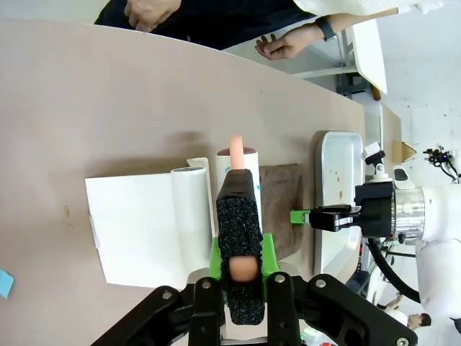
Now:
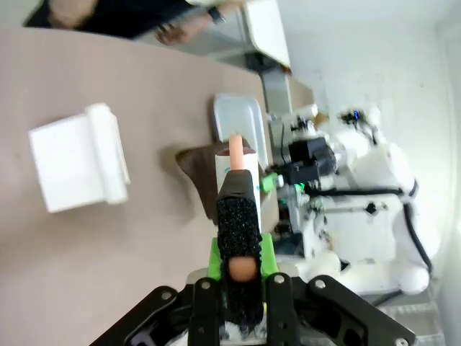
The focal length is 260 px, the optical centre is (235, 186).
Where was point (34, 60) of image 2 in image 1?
[95, 69]
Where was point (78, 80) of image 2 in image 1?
[160, 103]
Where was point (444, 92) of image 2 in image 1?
out of view
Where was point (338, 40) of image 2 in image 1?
[429, 69]
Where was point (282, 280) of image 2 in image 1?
on the gripper
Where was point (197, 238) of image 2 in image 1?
hidden
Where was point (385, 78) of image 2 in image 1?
out of view
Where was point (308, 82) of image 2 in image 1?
[397, 110]
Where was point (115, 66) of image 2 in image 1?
[212, 87]
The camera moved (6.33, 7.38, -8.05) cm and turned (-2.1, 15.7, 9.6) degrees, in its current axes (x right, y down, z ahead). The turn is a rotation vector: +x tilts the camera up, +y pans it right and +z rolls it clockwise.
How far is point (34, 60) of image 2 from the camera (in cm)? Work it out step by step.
Match in image 1: (95, 69)
Lens distortion: too large to triangulate
Depth ≈ 22.8 cm
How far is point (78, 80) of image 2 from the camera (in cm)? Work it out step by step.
Match in image 1: (160, 103)
Lens distortion: too large to triangulate
Depth ≈ 29.6 cm
